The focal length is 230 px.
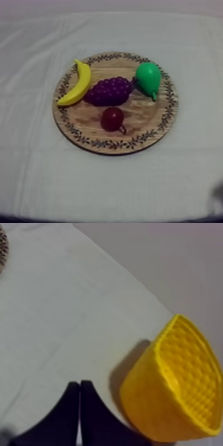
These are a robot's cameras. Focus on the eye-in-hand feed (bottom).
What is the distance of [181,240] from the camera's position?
0.549 m

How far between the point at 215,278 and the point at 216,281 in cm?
1.2

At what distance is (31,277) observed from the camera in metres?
0.367

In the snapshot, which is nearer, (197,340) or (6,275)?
(6,275)

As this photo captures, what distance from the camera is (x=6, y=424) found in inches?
8.53

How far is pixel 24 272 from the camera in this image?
1.189ft

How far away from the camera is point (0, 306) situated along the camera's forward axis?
295 mm

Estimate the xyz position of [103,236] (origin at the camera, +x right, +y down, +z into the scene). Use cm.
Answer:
(-1.8, -26.5, 58.9)

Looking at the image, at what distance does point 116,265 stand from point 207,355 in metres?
0.330

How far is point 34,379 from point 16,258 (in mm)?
227

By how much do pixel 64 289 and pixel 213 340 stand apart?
50.0 centimetres

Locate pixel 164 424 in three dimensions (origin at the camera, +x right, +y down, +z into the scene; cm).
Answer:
(7.4, 12.3, 29.6)

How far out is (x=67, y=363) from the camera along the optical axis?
1.051 ft

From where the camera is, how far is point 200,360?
0.451 meters

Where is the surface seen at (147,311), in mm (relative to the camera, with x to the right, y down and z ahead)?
(89, -56, 568)

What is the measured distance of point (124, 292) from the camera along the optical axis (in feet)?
1.790

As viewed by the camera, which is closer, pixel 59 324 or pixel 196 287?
pixel 59 324

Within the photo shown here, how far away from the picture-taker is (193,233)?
53.2cm

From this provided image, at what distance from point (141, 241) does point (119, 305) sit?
0.211 m

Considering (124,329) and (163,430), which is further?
(124,329)

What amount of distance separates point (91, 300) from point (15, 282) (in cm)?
15.6

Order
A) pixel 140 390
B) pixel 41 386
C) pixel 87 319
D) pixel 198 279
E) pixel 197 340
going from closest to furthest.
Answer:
1. pixel 41 386
2. pixel 140 390
3. pixel 87 319
4. pixel 197 340
5. pixel 198 279

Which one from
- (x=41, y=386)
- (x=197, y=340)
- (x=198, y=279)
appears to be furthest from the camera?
(x=198, y=279)
